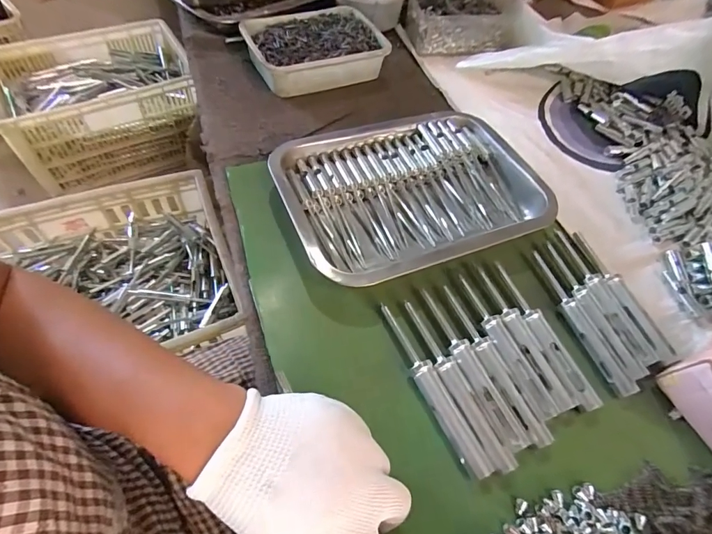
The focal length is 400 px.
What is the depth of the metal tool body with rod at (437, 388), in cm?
31.1
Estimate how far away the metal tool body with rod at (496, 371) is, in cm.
33.3
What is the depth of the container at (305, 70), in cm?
54.4
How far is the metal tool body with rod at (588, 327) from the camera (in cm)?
36.1
